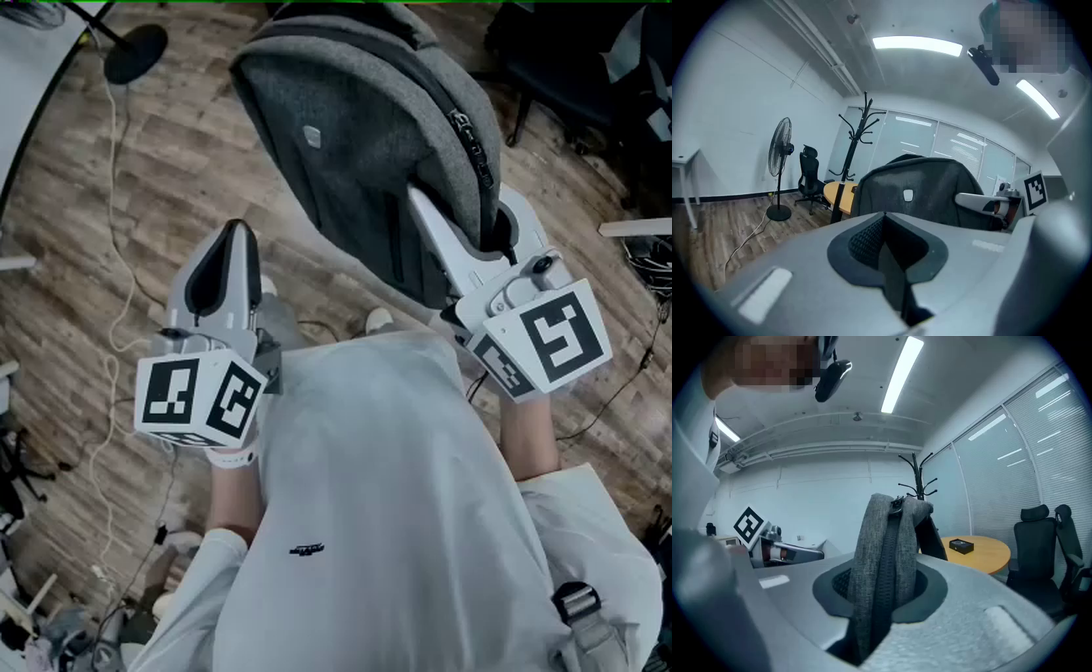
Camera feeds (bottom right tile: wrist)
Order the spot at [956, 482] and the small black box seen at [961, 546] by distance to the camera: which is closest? the small black box seen at [961, 546]
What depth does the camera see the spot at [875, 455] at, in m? 2.509 metres
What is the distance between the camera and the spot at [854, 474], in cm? 231.4 centimetres
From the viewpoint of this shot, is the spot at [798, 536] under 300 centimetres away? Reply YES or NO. YES
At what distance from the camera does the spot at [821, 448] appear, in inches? 69.9 inches
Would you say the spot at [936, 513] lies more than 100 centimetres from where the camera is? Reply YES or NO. YES
